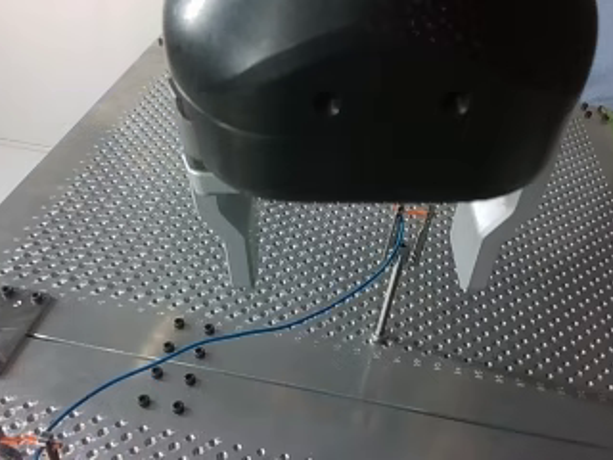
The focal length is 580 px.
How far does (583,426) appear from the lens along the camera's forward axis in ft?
1.730

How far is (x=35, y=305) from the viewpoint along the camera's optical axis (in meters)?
0.569

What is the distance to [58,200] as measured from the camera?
70.0 centimetres

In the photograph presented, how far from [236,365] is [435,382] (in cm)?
19.0

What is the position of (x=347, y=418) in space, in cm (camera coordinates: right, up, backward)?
(3.6, -16.7, -50.9)

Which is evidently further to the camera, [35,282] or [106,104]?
[106,104]

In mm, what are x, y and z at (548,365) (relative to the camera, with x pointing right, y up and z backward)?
(243, -136, -579)

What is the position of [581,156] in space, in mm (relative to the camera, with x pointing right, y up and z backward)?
(429, 115, -910)

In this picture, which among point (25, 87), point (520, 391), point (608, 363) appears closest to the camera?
point (520, 391)

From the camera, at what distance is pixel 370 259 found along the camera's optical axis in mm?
675

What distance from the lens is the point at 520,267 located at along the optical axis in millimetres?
690

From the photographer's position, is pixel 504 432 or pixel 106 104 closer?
pixel 504 432

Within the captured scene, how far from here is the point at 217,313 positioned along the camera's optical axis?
589 mm

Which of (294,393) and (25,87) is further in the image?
(25,87)

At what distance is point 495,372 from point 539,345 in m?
0.068

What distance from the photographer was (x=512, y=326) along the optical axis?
2.017 ft

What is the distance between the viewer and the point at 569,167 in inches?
34.61

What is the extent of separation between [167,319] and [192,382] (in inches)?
3.23

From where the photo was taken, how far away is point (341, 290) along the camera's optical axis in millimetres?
632

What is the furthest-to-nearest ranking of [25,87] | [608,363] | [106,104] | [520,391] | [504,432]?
[25,87]
[106,104]
[608,363]
[520,391]
[504,432]

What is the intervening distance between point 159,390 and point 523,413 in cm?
33.2

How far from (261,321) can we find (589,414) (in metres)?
0.324

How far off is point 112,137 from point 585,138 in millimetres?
739
